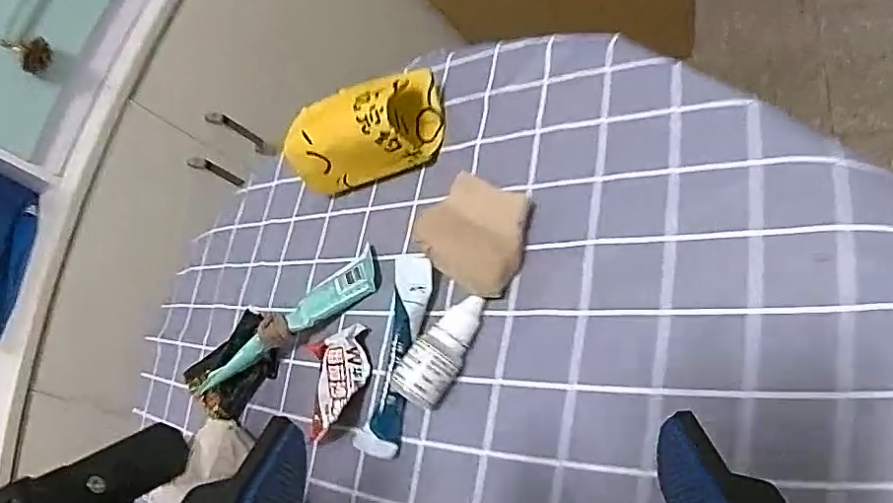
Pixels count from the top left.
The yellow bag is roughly 0.059 metres across.
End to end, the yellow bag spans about 0.103 metres.
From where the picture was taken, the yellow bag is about 0.326 metres away.
